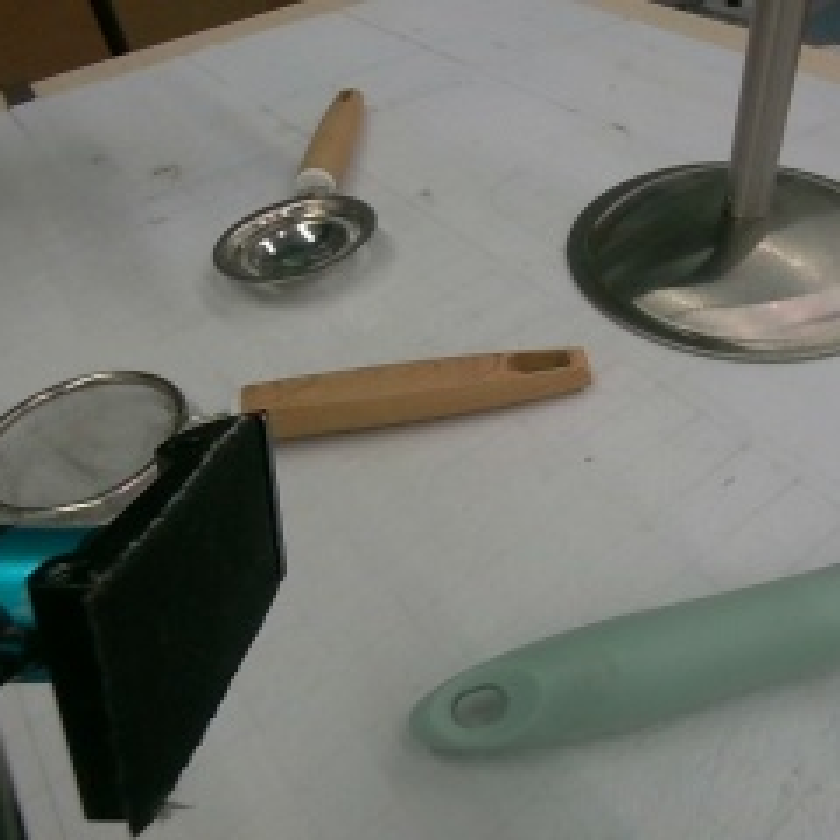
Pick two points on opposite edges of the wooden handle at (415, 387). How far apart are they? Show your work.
True size ≈ 2.0 cm
Edge pixels: (412, 361), (420, 419)
Apparent size = √((420 − 412)² + (419 − 361)²) = 59 px
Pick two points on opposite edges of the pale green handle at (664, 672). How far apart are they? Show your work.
True size ≈ 2.4 cm
Edge pixels: (648, 609), (675, 710)
Apparent size = √((675 − 648)² + (710 − 609)²) = 105 px
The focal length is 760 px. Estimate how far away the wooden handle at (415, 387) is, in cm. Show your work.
Depth = focal length × true size ÷ apparent size = 760 × 2.0 ÷ 59 = 25.8 cm
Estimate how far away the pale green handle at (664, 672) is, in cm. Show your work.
Depth = focal length × true size ÷ apparent size = 760 × 2.4 ÷ 105 = 17.4 cm
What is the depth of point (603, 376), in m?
0.275
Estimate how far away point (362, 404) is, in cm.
25.1
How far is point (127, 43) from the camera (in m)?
1.767
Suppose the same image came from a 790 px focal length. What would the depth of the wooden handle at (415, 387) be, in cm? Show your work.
Depth = focal length × true size ÷ apparent size = 790 × 2.0 ÷ 59 = 26.8 cm
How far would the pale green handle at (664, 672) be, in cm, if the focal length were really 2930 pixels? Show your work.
Depth = focal length × true size ÷ apparent size = 2930 × 2.4 ÷ 105 = 67.0 cm
